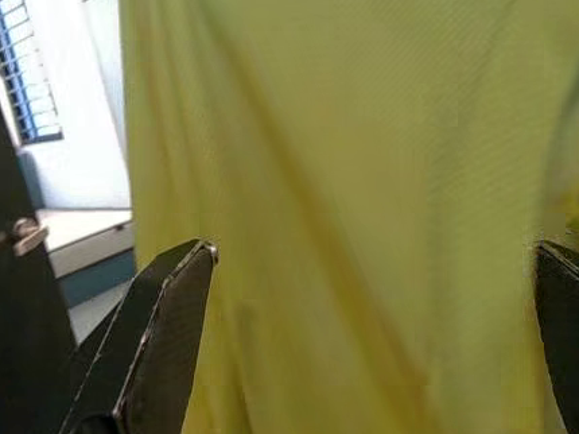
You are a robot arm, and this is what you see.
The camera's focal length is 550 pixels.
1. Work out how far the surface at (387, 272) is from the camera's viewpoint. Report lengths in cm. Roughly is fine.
11 centimeters
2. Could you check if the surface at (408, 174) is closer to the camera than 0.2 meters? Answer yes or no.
Yes
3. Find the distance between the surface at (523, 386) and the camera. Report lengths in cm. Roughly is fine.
10 centimeters
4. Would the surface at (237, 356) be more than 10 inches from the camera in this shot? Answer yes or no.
No
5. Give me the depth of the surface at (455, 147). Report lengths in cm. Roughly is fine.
10 centimeters
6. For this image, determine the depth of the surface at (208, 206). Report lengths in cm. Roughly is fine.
16 centimeters
